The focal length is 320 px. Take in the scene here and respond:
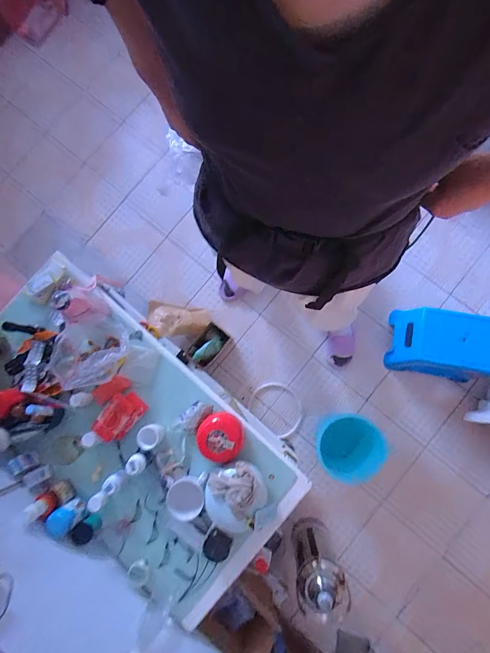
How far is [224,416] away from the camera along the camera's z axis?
956 millimetres

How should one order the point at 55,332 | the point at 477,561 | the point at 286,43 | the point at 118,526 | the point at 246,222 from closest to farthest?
the point at 286,43
the point at 246,222
the point at 118,526
the point at 55,332
the point at 477,561

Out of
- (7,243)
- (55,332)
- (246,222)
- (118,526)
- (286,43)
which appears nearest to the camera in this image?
(286,43)

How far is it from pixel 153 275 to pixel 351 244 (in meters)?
1.24

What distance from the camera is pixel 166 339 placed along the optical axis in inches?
51.01

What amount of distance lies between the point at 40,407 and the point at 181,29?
97.5 centimetres

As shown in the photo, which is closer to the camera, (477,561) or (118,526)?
(118,526)

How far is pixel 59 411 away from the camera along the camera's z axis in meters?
0.96

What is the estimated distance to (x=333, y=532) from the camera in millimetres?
1283

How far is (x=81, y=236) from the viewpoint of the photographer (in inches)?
59.63

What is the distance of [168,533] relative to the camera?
95.0 centimetres

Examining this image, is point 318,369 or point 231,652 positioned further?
point 318,369

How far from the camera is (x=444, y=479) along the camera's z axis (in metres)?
1.39

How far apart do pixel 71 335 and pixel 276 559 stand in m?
1.08

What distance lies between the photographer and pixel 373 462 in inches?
45.39

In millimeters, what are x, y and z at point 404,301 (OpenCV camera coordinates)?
(731, -116, 1472)

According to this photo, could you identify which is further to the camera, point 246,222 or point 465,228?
point 465,228

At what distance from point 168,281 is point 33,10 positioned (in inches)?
55.58

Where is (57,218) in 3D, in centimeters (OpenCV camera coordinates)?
(-87.4, -50.4, 149.6)

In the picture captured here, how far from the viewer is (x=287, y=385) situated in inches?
54.29

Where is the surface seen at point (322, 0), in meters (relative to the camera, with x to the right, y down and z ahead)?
(0.041, -0.173, 0.170)

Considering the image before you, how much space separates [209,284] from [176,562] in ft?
3.40

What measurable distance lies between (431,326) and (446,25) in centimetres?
115.3
